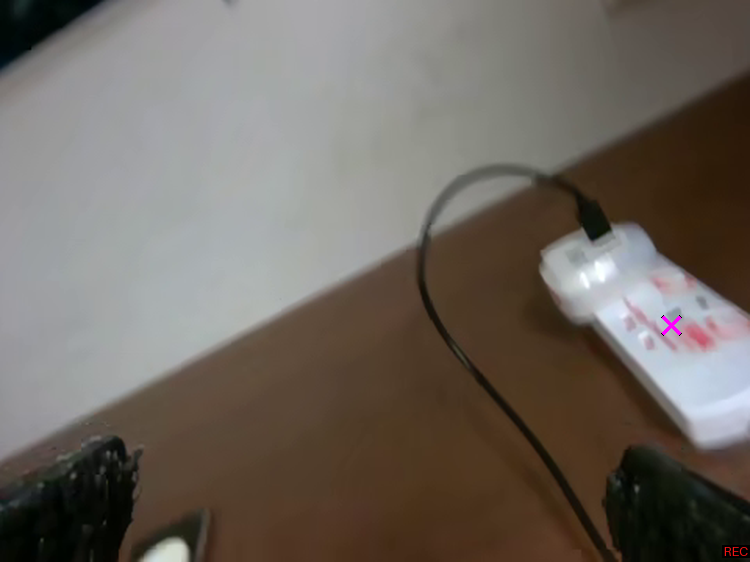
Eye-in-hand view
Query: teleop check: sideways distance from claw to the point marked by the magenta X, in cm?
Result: 17.0 right
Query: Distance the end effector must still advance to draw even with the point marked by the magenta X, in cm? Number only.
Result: 18.6
